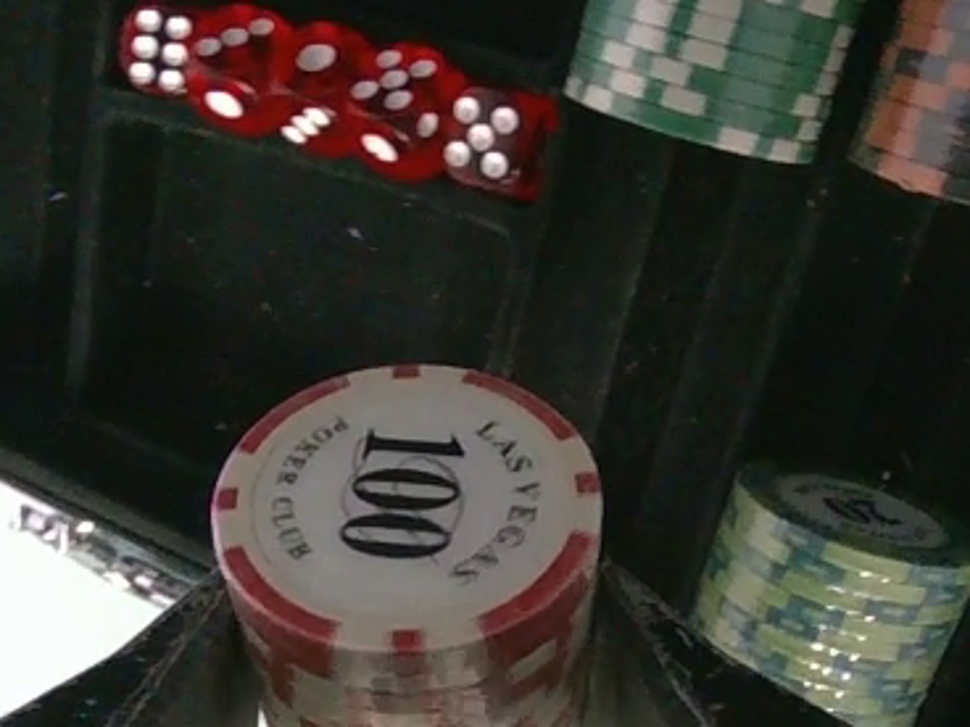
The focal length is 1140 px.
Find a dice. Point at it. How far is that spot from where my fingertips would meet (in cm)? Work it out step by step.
Where the fingertips would meet: pixel (414, 591), depth ≈ 14.9 cm
Dice: pixel (499, 122), depth ≈ 19.3 cm
Forward = object depth − fingertip depth = 19.3 − 14.9 = 4.4 cm
Right of the fingertips ≈ 1.4 cm
Down from the fingertips ≈ -7.4 cm
Total distance = √(forward² + right² + down²) = √(4.4² + 1.4² + (-7.4)²) = 8.7 cm
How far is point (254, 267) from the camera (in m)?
0.248
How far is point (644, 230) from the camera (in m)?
0.195
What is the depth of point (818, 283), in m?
0.179
